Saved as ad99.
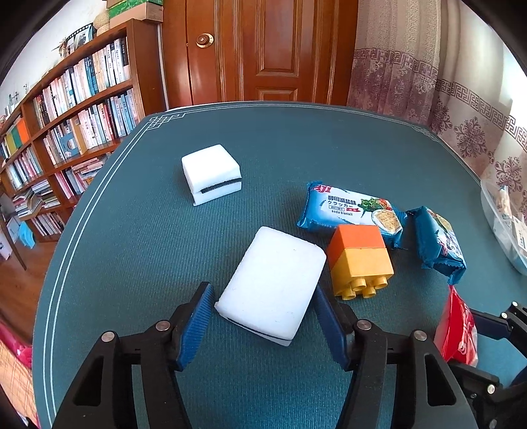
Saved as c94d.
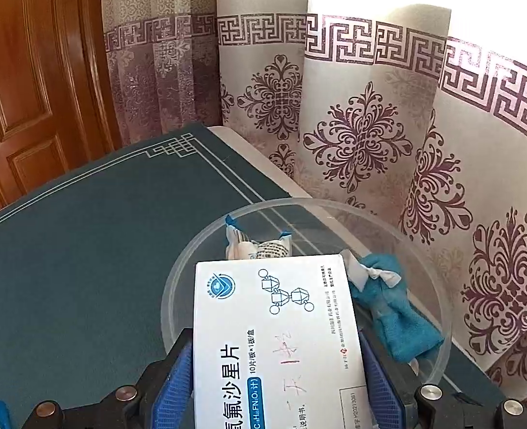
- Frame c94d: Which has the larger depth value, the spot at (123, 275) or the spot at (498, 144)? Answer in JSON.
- {"answer": "spot at (123, 275)"}
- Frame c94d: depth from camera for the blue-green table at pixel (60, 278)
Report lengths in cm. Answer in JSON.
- {"answer_cm": 26.3}
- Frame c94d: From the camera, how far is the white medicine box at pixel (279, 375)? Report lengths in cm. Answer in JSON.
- {"answer_cm": 9.3}
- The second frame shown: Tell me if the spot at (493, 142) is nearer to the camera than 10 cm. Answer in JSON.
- {"answer": false}
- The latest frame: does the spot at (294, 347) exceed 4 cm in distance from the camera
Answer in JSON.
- {"answer": true}
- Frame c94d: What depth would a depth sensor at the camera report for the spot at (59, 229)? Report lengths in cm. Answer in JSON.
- {"answer_cm": 32.1}
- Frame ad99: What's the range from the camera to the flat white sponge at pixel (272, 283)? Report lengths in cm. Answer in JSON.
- {"answer_cm": 10.5}
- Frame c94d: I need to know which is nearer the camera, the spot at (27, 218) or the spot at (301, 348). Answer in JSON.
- {"answer": "spot at (301, 348)"}
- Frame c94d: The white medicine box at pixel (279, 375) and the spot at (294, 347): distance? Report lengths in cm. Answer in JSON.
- {"answer_cm": 1.1}
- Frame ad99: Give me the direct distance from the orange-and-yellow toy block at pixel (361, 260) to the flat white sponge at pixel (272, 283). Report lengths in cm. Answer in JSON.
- {"answer_cm": 5.4}
